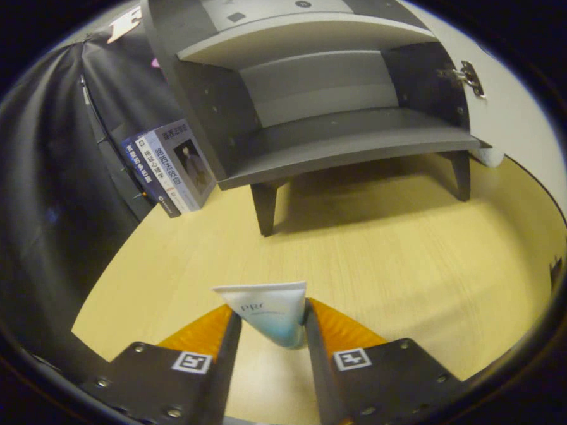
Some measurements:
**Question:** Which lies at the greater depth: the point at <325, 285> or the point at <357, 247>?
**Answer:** point at <357, 247>

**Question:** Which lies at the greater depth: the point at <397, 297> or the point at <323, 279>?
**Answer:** point at <323, 279>

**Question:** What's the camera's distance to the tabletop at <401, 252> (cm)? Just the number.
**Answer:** 16.3

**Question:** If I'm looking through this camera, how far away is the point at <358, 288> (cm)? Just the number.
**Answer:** 14.8

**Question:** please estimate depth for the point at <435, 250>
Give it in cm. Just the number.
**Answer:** 15.2

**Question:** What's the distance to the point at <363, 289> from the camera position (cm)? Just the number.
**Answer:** 14.5

